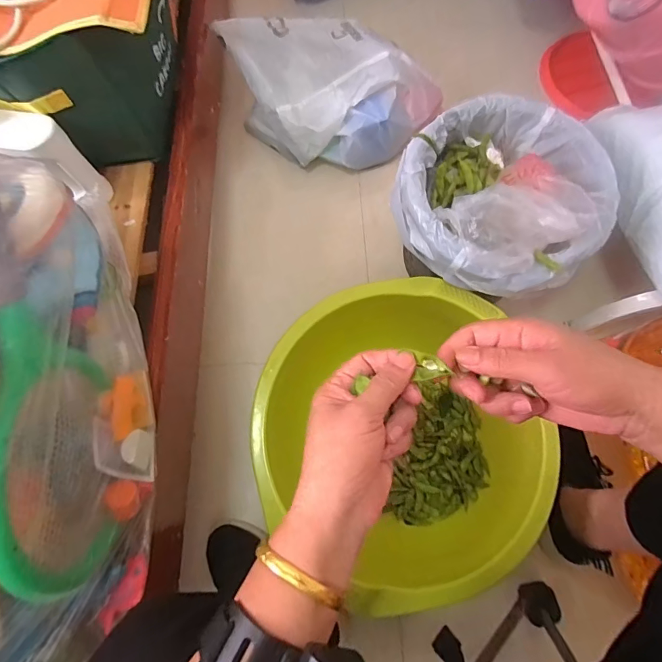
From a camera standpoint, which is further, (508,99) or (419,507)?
(419,507)

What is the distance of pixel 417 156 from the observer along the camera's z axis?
57.1 cm

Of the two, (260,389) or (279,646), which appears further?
(260,389)

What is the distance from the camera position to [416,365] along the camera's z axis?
303 millimetres

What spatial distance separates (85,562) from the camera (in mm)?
407

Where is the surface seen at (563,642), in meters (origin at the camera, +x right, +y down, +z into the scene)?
(0.333, 0.436, 0.668)

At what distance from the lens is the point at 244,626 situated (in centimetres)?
24.8

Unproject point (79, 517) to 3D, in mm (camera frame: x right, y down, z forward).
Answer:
(-224, 161, 397)

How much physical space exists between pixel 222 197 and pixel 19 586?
72.7 cm

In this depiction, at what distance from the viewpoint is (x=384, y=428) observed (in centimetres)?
28.8

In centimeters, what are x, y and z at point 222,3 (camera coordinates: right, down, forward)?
(-27.9, -84.6, 97.5)

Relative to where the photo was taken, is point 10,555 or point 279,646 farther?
point 10,555

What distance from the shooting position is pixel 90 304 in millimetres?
434

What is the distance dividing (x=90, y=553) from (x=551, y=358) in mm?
428

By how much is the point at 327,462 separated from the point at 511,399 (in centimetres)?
13.5

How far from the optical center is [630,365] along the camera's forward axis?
26.7 centimetres

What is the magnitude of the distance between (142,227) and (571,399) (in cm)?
61.7

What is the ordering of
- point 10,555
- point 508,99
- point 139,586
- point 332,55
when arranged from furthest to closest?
point 332,55, point 508,99, point 139,586, point 10,555

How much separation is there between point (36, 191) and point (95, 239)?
9.8 cm

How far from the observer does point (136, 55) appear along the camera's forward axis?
1.861ft

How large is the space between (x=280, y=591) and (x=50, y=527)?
0.23 meters

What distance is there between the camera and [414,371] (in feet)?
0.98

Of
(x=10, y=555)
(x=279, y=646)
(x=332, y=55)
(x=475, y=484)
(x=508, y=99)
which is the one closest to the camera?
(x=279, y=646)
